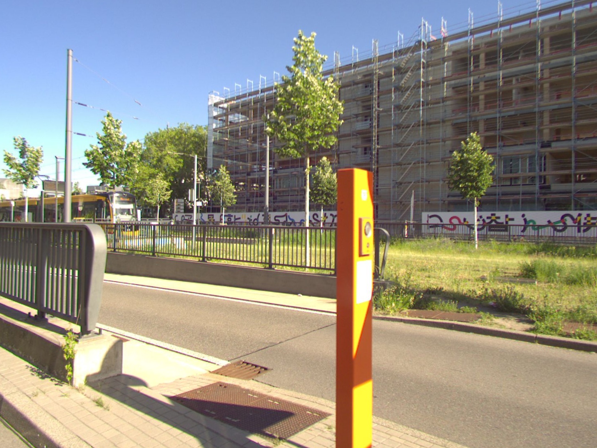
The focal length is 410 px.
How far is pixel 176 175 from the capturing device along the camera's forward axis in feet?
252

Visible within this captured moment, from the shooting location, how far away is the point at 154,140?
225ft

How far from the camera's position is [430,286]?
9096 millimetres

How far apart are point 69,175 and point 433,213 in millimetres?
35849

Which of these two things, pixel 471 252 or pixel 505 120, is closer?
pixel 471 252

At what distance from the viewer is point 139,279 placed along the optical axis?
40.4 feet

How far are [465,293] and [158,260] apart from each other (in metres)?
8.37

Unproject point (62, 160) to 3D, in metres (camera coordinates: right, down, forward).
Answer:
(-13.96, -3.66, 23.23)

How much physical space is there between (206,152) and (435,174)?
4373 cm

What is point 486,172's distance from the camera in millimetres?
22252

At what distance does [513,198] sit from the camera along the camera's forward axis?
127 ft

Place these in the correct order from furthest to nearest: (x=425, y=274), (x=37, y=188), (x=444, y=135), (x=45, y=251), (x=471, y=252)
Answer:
(x=444, y=135)
(x=37, y=188)
(x=471, y=252)
(x=425, y=274)
(x=45, y=251)

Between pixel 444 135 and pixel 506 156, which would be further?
pixel 444 135

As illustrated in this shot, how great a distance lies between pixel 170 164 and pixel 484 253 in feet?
178

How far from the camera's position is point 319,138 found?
1052 centimetres

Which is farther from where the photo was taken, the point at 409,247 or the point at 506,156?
the point at 506,156

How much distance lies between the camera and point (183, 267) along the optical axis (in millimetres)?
11481

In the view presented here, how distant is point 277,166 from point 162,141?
25.3 meters

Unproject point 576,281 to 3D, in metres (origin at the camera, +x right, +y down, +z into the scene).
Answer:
(6.82, 1.38, 10.66)

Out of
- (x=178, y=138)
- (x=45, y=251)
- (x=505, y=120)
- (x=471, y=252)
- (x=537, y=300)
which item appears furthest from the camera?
(x=178, y=138)

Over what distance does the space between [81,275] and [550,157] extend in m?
41.2

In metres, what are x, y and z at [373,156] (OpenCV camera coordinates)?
(9.46, -8.43, 52.94)

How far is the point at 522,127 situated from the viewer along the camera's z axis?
44951 mm
